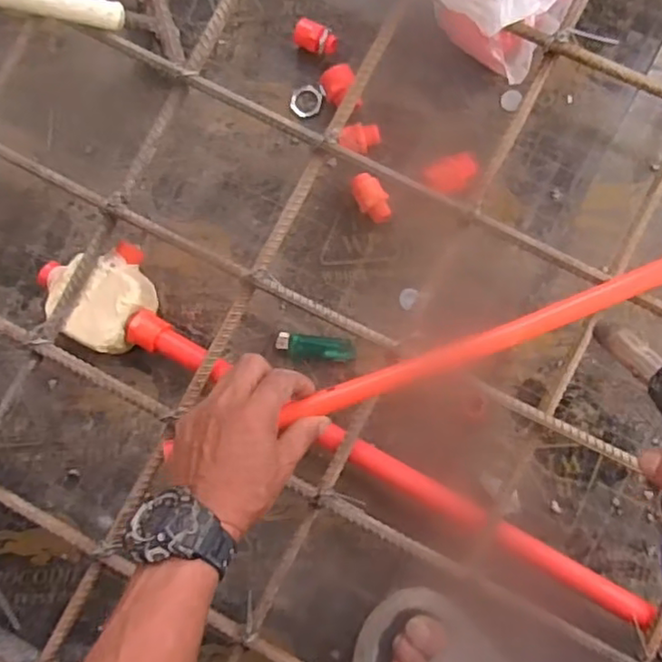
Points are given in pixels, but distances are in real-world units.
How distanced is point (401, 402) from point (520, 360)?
12.6 cm

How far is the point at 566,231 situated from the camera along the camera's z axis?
625mm

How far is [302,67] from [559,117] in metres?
0.272

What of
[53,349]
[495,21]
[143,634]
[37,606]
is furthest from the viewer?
[37,606]

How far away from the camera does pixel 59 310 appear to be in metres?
0.634

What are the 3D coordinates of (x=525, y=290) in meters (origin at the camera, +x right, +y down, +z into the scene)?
(0.194, -0.041, 0.623)

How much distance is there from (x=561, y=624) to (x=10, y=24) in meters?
0.834

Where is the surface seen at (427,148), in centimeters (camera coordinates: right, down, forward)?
(10.1, -19.0, 65.2)

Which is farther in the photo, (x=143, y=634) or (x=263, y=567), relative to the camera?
(x=263, y=567)

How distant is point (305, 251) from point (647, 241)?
13.43 inches

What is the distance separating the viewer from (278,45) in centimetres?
67.3

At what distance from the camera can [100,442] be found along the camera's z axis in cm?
67.2

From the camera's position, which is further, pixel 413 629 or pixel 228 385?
pixel 413 629

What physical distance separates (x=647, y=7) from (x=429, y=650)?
25.42 inches

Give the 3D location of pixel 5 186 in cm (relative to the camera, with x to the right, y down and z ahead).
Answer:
(-34.2, -15.4, 69.4)

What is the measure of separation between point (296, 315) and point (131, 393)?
174mm

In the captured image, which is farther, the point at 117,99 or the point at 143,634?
the point at 117,99

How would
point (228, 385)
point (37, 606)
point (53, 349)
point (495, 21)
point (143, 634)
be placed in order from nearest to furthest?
point (143, 634), point (228, 385), point (495, 21), point (53, 349), point (37, 606)

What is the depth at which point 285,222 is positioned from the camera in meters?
0.608

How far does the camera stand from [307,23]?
640 mm

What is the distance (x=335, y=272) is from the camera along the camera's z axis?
65.4 centimetres

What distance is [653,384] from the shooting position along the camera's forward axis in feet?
1.334

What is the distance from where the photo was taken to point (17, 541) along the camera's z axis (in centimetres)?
67.9
